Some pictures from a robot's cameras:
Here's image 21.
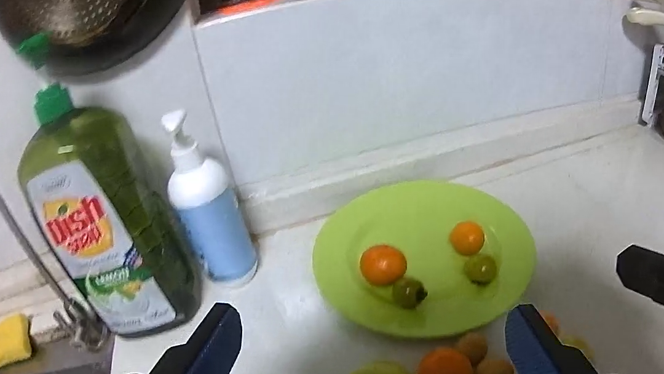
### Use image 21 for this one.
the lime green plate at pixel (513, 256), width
22.0 cm or so.

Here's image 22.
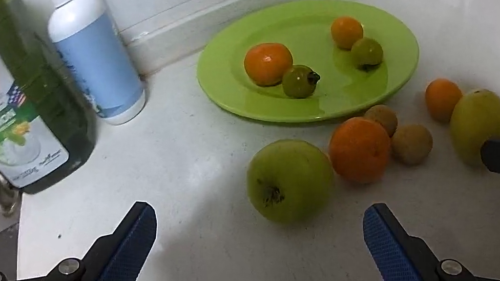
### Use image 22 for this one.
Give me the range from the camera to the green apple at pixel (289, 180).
15.2 cm or so.

